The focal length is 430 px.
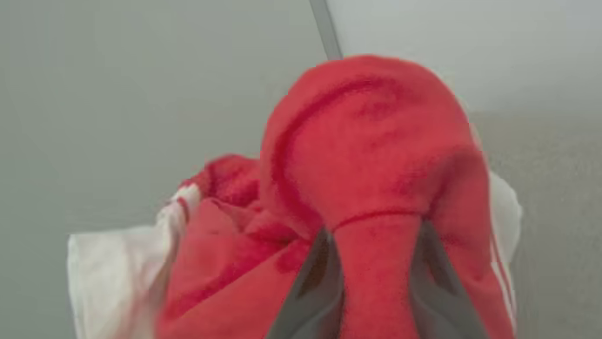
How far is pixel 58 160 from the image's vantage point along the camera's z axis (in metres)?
0.436

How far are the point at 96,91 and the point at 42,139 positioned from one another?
0.062 m

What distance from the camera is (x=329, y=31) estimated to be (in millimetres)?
639

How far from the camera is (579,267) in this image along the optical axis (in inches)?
9.23

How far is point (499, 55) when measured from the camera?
51.6 cm

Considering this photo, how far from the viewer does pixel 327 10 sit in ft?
2.043

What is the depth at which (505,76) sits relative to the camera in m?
0.532

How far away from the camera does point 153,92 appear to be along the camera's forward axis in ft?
1.568

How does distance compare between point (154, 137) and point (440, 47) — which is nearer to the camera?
point (154, 137)

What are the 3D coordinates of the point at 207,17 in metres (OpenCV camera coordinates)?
(-0.096, -0.161, 0.496)

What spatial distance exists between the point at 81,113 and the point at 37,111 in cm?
3.3

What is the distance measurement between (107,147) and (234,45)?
17.9 cm

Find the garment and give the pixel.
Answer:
(364,135)

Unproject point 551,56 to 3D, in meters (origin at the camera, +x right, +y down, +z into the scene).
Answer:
(0.296, -0.139, 0.468)

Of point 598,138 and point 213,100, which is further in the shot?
point 213,100

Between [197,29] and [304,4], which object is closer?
[197,29]

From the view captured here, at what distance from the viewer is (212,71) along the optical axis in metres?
0.520

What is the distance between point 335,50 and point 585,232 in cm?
48.6
